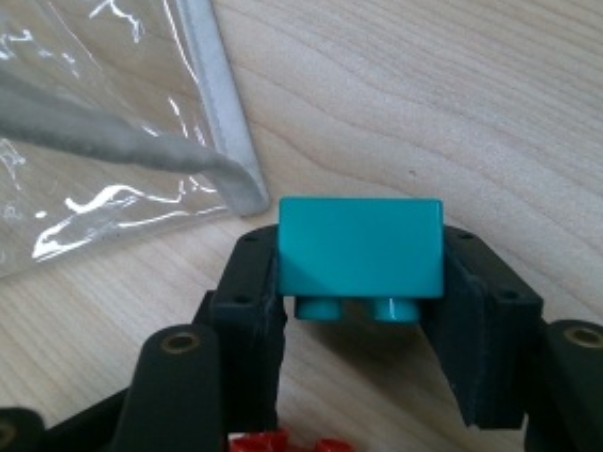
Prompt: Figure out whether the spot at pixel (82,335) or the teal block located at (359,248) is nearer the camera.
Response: the teal block located at (359,248)

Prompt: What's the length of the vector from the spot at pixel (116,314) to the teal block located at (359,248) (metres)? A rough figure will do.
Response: 0.08 metres

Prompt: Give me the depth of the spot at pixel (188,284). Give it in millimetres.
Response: 128 millimetres

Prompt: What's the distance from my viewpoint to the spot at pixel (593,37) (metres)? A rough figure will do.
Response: 0.12 metres

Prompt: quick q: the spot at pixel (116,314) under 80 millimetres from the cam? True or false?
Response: false

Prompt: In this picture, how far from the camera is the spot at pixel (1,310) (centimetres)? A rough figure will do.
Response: 14 centimetres

